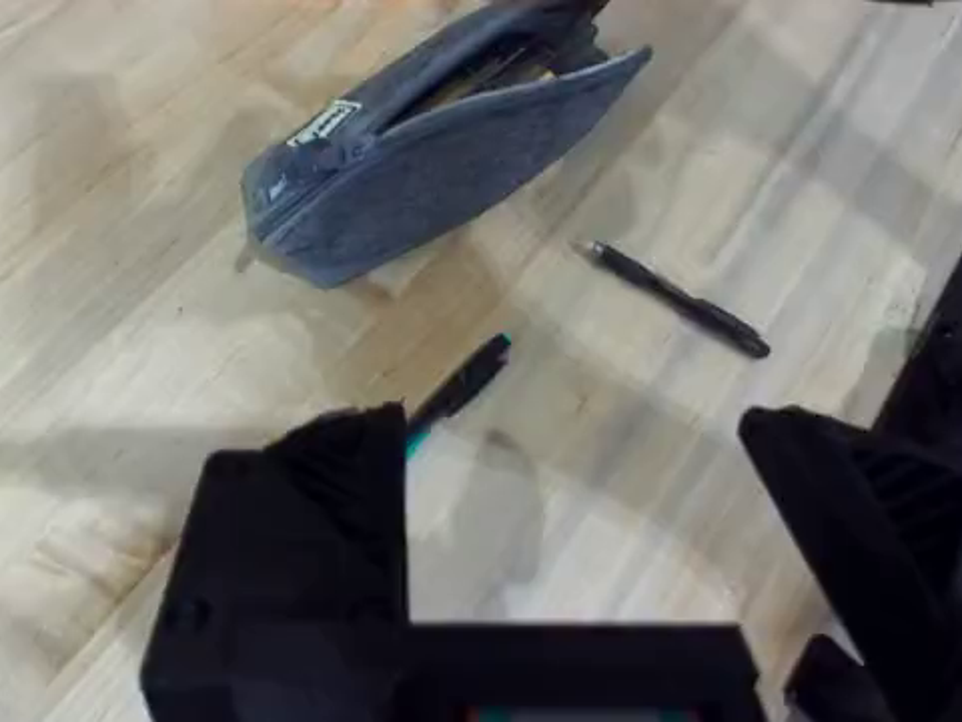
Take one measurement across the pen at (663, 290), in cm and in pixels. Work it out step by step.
True size ≈ 13.2 cm
Edge pixels: (592, 249), (771, 352)
Apparent size = √((771 - 592)² + (352 - 249)²) = 207 px
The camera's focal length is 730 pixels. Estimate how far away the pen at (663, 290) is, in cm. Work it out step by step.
Depth = focal length × true size / apparent size = 730 × 13.2 / 207 = 46.6 cm
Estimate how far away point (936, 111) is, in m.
0.560
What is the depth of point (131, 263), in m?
0.360
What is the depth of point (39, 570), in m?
0.323
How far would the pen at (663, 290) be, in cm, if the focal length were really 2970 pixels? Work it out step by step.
Depth = focal length × true size / apparent size = 2970 × 13.2 / 207 = 189.4 cm
